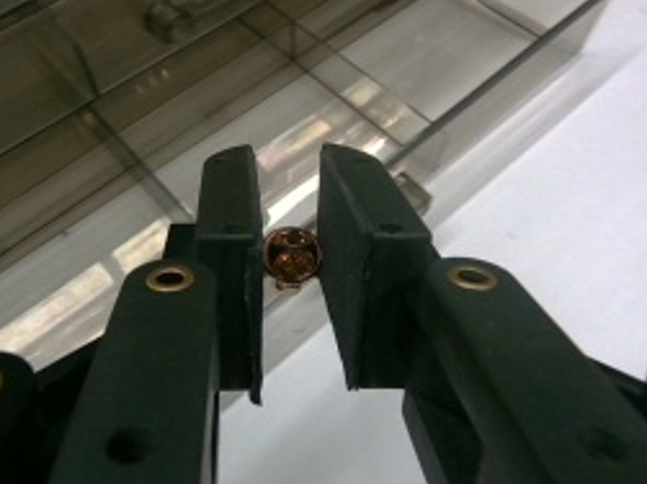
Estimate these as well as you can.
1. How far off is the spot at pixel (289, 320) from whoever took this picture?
15.7 centimetres
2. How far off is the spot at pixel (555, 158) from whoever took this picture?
18.6 centimetres
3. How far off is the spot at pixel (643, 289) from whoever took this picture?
16.3 centimetres
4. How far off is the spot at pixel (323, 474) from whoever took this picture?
13.7 centimetres
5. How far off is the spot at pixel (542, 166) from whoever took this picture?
18.5 centimetres
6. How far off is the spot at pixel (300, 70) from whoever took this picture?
20.0 centimetres
